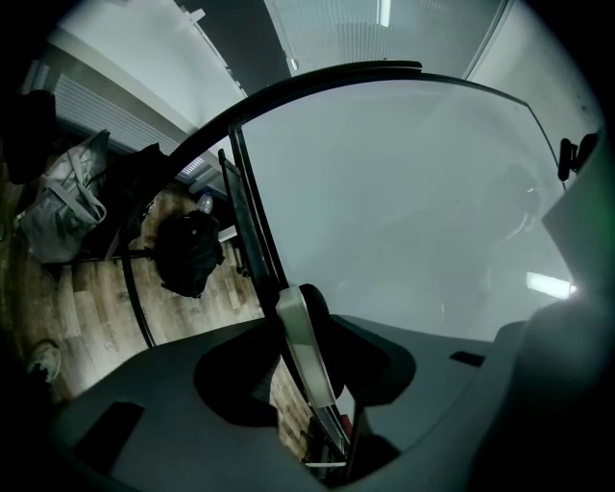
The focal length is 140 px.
Question: how much farther is the black backpack at (187,251) compared to pixel (357,129)
[cm] Just the number.
Answer: 40.5

Question: camera to the whiteboard at (404,210) distance pls
[cm] Just the number.
Answer: 12.0

Question: Is the eraser at (306,356) more than 20 centimeters from where the picture was taken?
Answer: no

Question: Estimate the distance between the camera and pixel (360,200). [cm] Just the number.
Answer: 12.7

Question: From the viewpoint of this shot, is pixel (325,276) under 8 centimeters away?
Answer: no

Question: Taking depth into account, what's the distance between the whiteboard at (404,210) and pixel (410,215), in cm? Just the number.
Answer: 0.8

Question: What is the true 3D distance from pixel (407,258) to pixel (325,276), in cm? Just the number.
Answer: 8.1

Question: Find the real distance, not the image one, between pixel (357,129) and the eraser at (306,356). [cm] Just the number.
Answer: 21.3

